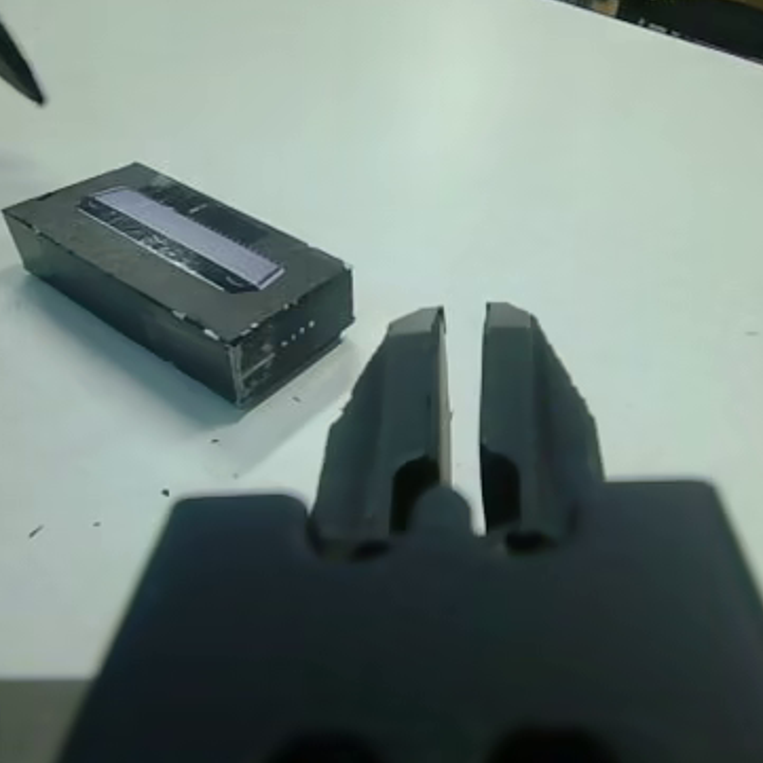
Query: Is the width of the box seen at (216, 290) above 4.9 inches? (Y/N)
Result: N
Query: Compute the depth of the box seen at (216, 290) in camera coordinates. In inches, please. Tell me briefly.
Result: From the viewpoint of this photo, the box seen at (216, 290) is 7.9 inches away.
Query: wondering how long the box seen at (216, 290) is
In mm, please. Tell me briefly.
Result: Physically, the box seen at (216, 290) is about 114 millimetres in length.
